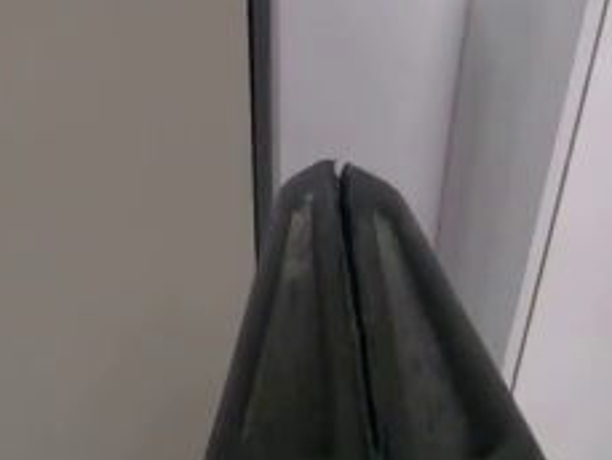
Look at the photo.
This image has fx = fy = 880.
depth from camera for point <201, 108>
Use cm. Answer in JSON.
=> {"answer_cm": 49.8}
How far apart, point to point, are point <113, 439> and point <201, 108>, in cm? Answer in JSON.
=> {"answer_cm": 30.2}
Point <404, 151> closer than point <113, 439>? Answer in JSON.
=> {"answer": false}
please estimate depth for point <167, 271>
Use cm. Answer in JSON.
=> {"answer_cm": 56.8}
